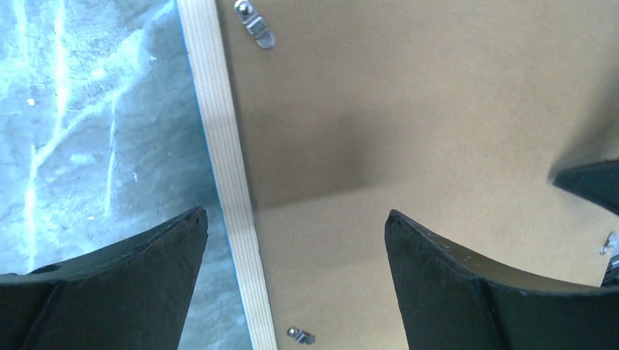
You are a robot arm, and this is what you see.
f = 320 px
left or right to line up w/ the small metal clip at (252, 20)?
A. left
B. right
A

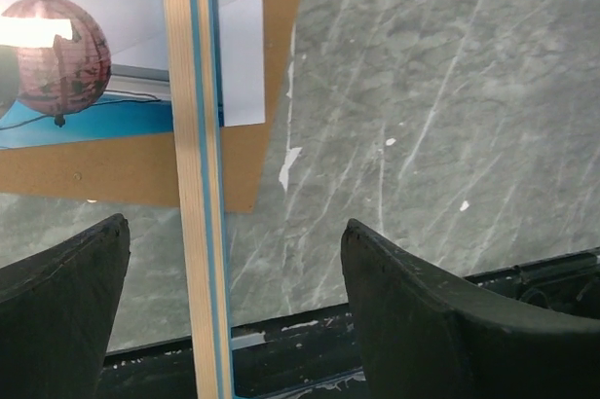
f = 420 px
left or right to line up w/ the red lantern at (65, 69)?
A. right
B. left
B

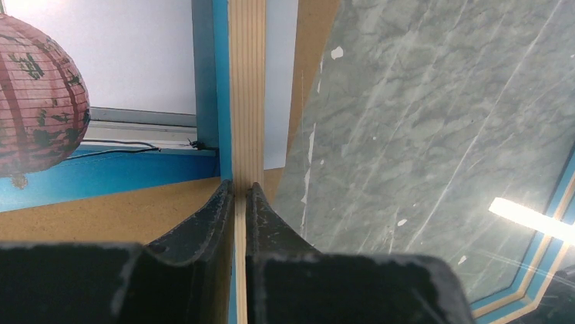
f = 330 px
left or right to line up w/ the red lantern at (5, 77)?
A. right
B. left
B

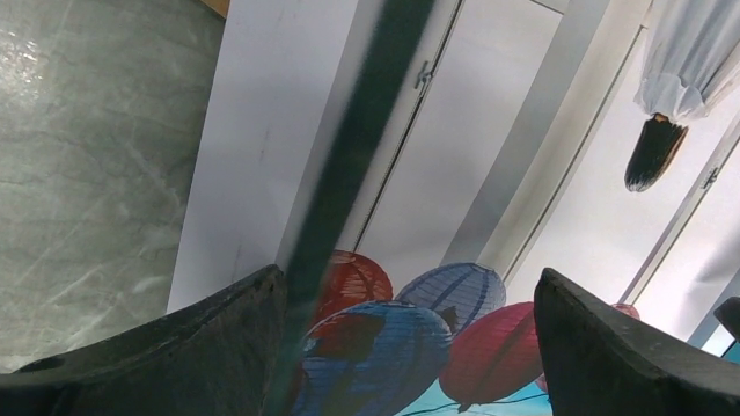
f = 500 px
left or right to line up w/ the red lantern at (356, 283)?
A. right
B. left
B

